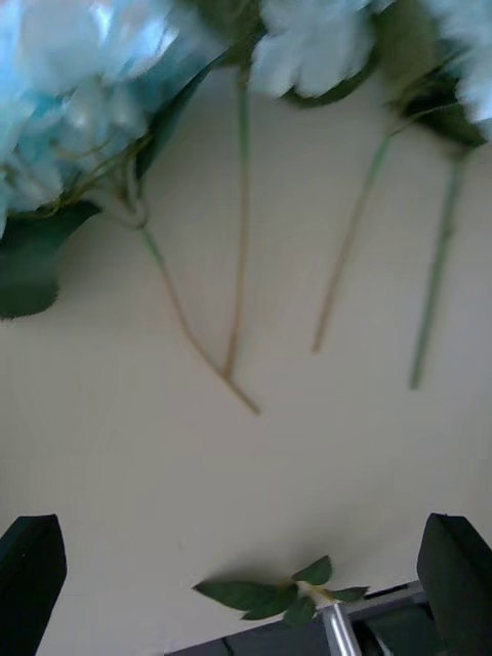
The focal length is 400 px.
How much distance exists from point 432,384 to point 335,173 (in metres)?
0.212

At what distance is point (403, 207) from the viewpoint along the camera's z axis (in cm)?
32.4

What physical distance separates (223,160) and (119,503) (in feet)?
0.909

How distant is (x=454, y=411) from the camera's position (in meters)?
0.386

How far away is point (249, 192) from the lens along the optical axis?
291 millimetres

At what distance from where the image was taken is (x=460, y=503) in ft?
1.368

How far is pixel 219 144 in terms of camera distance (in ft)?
0.914

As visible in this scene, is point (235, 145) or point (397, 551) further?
point (397, 551)

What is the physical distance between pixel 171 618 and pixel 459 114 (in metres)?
0.489

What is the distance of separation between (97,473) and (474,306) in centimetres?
35.3

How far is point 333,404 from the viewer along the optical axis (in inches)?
13.80

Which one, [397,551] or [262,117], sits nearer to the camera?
[262,117]

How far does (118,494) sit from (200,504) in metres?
0.069

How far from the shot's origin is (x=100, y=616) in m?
0.343

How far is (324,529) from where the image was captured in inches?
14.98

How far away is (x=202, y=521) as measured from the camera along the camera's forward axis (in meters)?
0.345

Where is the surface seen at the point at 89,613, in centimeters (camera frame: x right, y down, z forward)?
(-13.2, 24.4, 33.9)

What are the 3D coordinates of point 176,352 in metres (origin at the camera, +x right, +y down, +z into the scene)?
(-0.051, 0.018, 0.305)

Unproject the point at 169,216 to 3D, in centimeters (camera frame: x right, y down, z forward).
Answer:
(-5.2, -7.8, 28.2)

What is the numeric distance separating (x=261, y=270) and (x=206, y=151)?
0.093 metres
